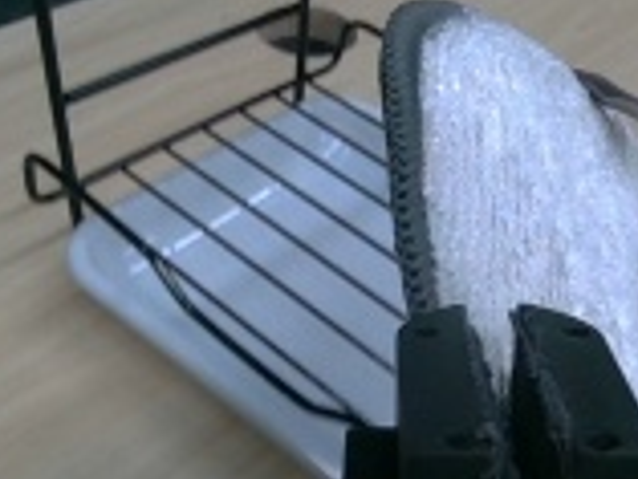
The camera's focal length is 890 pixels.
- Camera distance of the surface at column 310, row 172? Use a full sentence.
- Looking through the camera, the surface at column 310, row 172 is about 34.3 centimetres away.
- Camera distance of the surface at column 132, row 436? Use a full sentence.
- Looking through the camera, the surface at column 132, row 436 is about 26.4 centimetres away.
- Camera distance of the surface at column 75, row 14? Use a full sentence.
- Looking through the camera, the surface at column 75, row 14 is about 43.4 centimetres away.
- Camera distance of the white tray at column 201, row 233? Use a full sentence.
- Looking through the camera, the white tray at column 201, row 233 is about 31.5 centimetres away.
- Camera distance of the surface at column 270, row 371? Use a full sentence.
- Looking through the camera, the surface at column 270, row 371 is about 26.9 centimetres away.
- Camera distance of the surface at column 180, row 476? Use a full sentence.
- Looking through the camera, the surface at column 180, row 476 is about 25.4 centimetres away.
